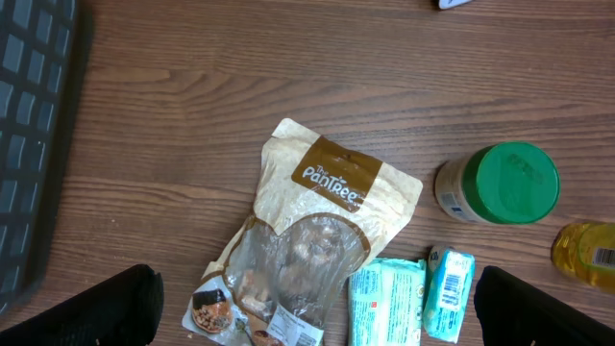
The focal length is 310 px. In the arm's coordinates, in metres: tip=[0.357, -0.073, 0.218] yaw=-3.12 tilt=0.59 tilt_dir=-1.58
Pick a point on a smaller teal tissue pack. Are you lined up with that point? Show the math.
Smaller teal tissue pack: at (450, 294)
Where the gripper would land: (302, 240)
Gap right in the image ≈ 0.127 m
Gap up in the image ≈ -0.044 m
Image right, in the arm's axes = (cos(yaw), sin(yaw)) = (cos(-3.12), sin(-3.12)) = (-1.000, -0.022)
Image up, in the arm's axes = (-sin(yaw), cos(yaw)) = (0.022, -1.000)
Move = gap right * image right + gap up * image up = 0.127 * (-1.000, -0.022) + (-0.044) * (0.022, -1.000) = (-0.128, 0.041) m
Target = tip + move = (0.357, -0.073) + (-0.128, 0.041) = (0.229, -0.032) m
Distance to move = sqrt((-0.128)^2 + 0.041^2) = 0.134 m
Lined up (within 0.02 m)? 0.134 >= 0.02, so no
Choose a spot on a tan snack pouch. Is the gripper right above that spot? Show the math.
Tan snack pouch: at (317, 231)
Where the gripper would land: (302, 240)
Gap right in the image ≈ 0.013 m
Gap up in the image ≈ 0.009 m
Image right, in the arm's axes = (cos(yaw), sin(yaw)) = (cos(-3.12), sin(-3.12)) = (-1.000, -0.022)
Image up, in the arm's axes = (-sin(yaw), cos(yaw)) = (0.022, -1.000)
Move = gap right * image right + gap up * image up = 0.013 * (-1.000, -0.022) + 0.009 * (0.022, -1.000) = (-0.013, -0.009) m
Target = tip + move = (0.357, -0.073) + (-0.013, -0.009) = (0.344, -0.082) m
Distance to move = sqrt((-0.013)^2 + (-0.009)^2) = 0.016 m
Lined up (within 0.02 m)? 0.016 < 0.02, so yes
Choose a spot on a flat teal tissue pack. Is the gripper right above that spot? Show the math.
Flat teal tissue pack: at (386, 303)
Where the gripper would land: (302, 240)
Gap right in the image ≈ 0.078 m
Gap up in the image ≈ -0.057 m
Image right, in the arm's axes = (cos(yaw), sin(yaw)) = (cos(-3.12), sin(-3.12)) = (-1.000, -0.022)
Image up, in the arm's axes = (-sin(yaw), cos(yaw)) = (0.022, -1.000)
Move = gap right * image right + gap up * image up = 0.078 * (-1.000, -0.022) + (-0.057) * (0.022, -1.000) = (-0.079, 0.055) m
Target = tip + move = (0.357, -0.073) + (-0.079, 0.055) = (0.278, -0.018) m
Distance to move = sqrt((-0.079)^2 + 0.055^2) = 0.096 m
Lined up (within 0.02 m)? 0.096 >= 0.02, so no
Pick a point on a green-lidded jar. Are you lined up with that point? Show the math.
Green-lidded jar: at (500, 185)
Where the gripper would land: (302, 240)
Gap right in the image ≈ 0.152 m
Gap up in the image ≈ 0.048 m
Image right, in the arm's axes = (cos(yaw), sin(yaw)) = (cos(-3.12), sin(-3.12)) = (-1.000, -0.022)
Image up, in the arm's axes = (-sin(yaw), cos(yaw)) = (0.022, -1.000)
Move = gap right * image right + gap up * image up = 0.152 * (-1.000, -0.022) + 0.048 * (0.022, -1.000) = (-0.151, -0.051) m
Target = tip + move = (0.357, -0.073) + (-0.151, -0.051) = (0.206, -0.124) m
Distance to move = sqrt((-0.151)^2 + (-0.051)^2) = 0.159 m
Lined up (within 0.02 m)? 0.159 >= 0.02, so no
